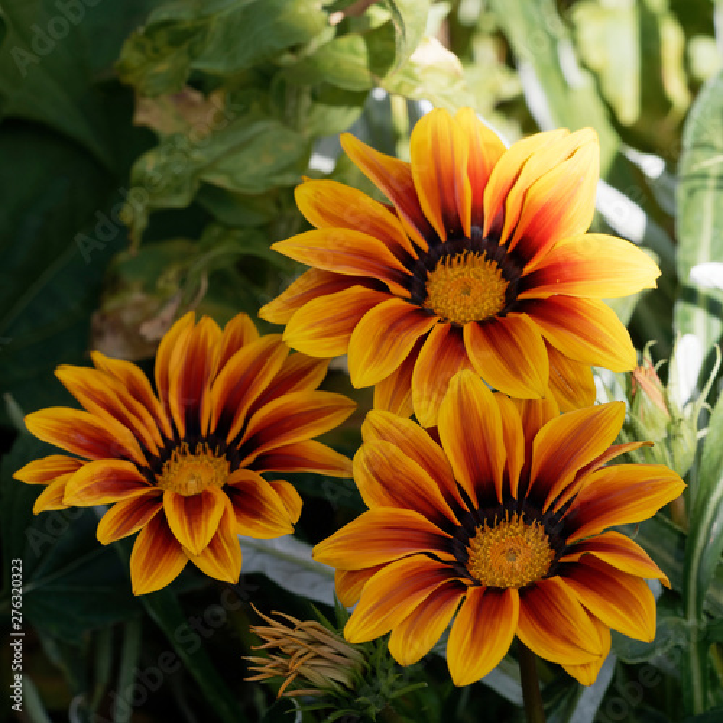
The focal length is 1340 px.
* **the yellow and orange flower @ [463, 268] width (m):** 0.08
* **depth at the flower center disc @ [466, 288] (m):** 0.27
